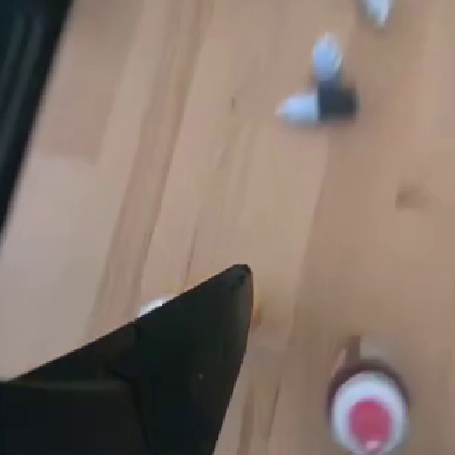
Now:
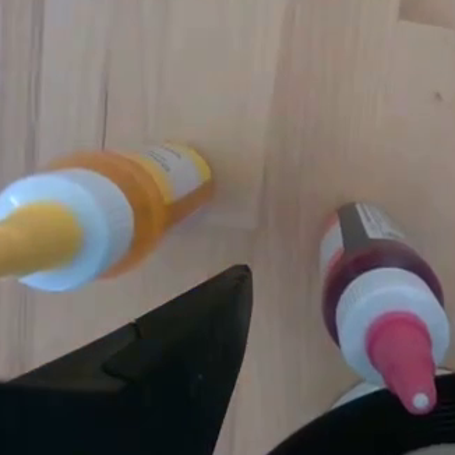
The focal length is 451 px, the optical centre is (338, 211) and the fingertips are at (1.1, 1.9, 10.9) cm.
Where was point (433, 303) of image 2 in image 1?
[401, 402]
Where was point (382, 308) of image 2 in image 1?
[361, 395]
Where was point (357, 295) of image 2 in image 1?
[348, 388]
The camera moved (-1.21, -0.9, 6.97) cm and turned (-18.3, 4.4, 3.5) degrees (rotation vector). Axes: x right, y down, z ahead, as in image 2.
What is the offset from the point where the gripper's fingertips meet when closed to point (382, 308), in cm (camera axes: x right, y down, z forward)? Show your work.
Same point in image 1: (361, 395)
Lens distortion: small
Without the rotation = (361, 395) rotated by (18.3, -4.4, -3.5) degrees = (332, 241)
Disparity in y = 241 − 308 = -67 px
Pixels from centre = 241 − 211 = 30 px
Depth = (focal length × move down − pixels from centre × move ahead) ÷ disparity = (451 × (-0.9) − 30 × 6.97) ÷ (-67) = (-405.9 − 209.1) ÷ (-67) = -615 ÷ (-67) = 9.2 cm
Right of the camera = (x − centre x) × depth ÷ focal length = (382 − 338) × 9.2 ÷ 451 = 0.9 cm
Down from the camera = (y − centre y) × depth ÷ focal length = (308 − 211) × 9.2 ÷ 451 = 2.0 cm
Offset = (right, down, depth) − fingertips = (0.9, 2.0, 9.2) − (1.1, 1.9, 10.9) = (-0.2, 0.1, -1.7) cm
Is that point where the fingertips would close? yes
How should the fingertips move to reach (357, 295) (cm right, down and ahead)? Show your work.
Same point in image 1: (348, 388)
Lens distortion: small
Without the rotation = (348, 388) rotated by (18.3, -4.4, -3.5) degrees = (319, 236)
Disparity in y = 236 − 295 = -59 px
Pixels from centre = 236 − 211 = 25 px
Depth = (focal length × move down − pixels from centre × move ahead) ÷ disparity = (451 × (-0.9) − 25 × 6.97) ÷ (-59) = (-405.9 − 174.25) ÷ (-59) = -580.15 ÷ (-59) = 9.8 cm
Right of the camera = (x − centre x) × depth ÷ focal length = (357 − 338) × 9.8 ÷ 451 = 0.4 cm
Down from the camera = (y − centre y) × depth ÷ focal length = (295 − 211) × 9.8 ÷ 451 = 1.8 cm
Offset = (right, down, depth) − fingertips = (0.4, 1.8, 9.8) − (1.1, 1.9, 10.9) = (-0.7, -0.1, -1.1) cm
Is that point where the fingertips would close? yes
